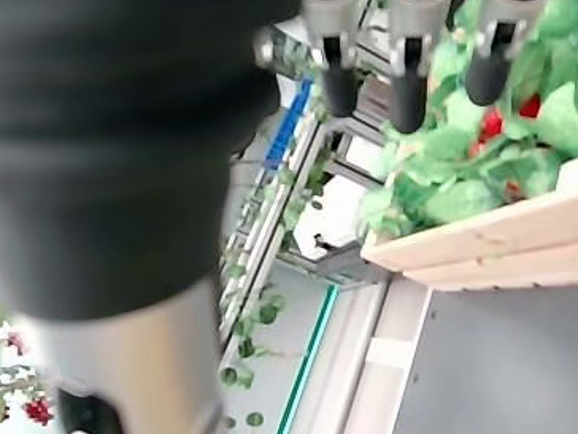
Please report the distance between the lens and the surface at (472, 231). Give it in cm. Reply in plain English. It's about 34.0 centimeters away.
What's farther from the viewpoint: the surface at (192, 312) or the surface at (545, 404)? Reply in plain English. the surface at (545, 404)
Depth to the surface at (559, 298), please. Give it in cm. Reply in plain English. I'd say 37.2 centimeters.
Of the two, the surface at (156, 275) and the surface at (554, 50), which is closest to the camera? Reply in plain English. It's the surface at (156, 275).
Please determine how far apart the surface at (554, 50) and the surface at (192, 312) are. Give it in cm. Reply in plain English. That's roughly 38.9 centimeters.
